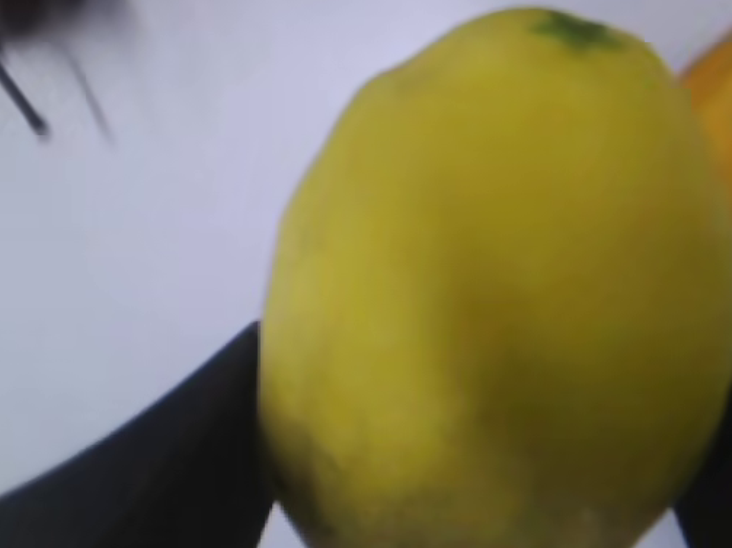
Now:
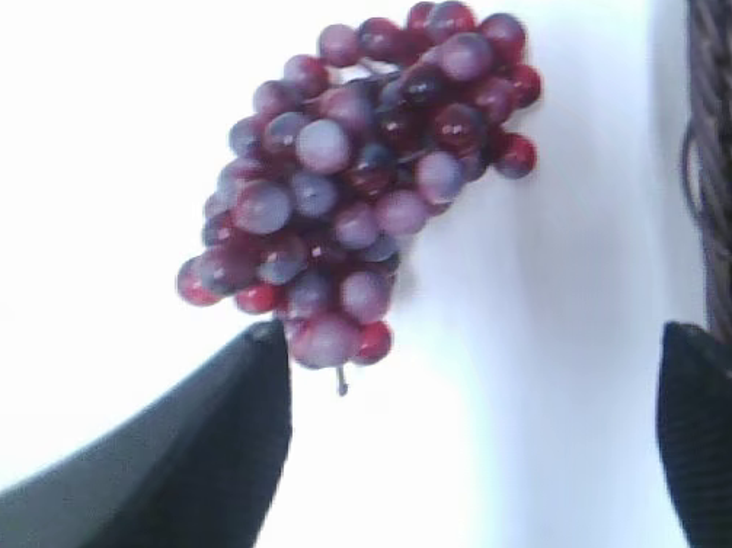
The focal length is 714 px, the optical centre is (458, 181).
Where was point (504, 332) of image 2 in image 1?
[216, 71]
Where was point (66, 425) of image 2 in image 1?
out of view
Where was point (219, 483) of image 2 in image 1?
on the gripper
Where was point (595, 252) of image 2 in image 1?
out of view
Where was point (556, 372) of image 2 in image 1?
[299, 98]
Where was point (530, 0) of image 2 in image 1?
out of view
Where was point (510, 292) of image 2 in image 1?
[203, 21]
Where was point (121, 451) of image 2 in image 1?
on the gripper
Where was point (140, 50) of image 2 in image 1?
out of view
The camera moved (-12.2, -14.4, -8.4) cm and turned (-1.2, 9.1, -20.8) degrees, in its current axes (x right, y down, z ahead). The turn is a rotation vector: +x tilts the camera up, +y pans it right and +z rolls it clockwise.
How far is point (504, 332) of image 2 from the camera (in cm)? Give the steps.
In image 1: (216, 71)
Lens distortion: small
With the camera's turn undone = (216, 71) rotated by (1.2, -9.1, 20.8) degrees = (146, -57)
Shift in y = -57 − 332 = -389 px
Pixels from centre = -57 − 181 = -238 px
Depth = (focal length × move down − pixels from centre × move ahead) ÷ shift = (714 × (-14.4) − (-238) × (-8.4)) ÷ (-389) = (-10281.6 − 1999.2) ÷ (-389) = -12280.8 ÷ (-389) = 31.6 cm
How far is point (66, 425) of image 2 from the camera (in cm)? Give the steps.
In image 1: out of view, so can't triangulate
Depth by eye ≈ 30.8 cm
